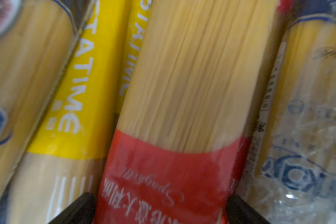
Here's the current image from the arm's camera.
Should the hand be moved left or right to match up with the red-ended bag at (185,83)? I'm going with right.
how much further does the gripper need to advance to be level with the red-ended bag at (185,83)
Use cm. Something like 1.8 cm.
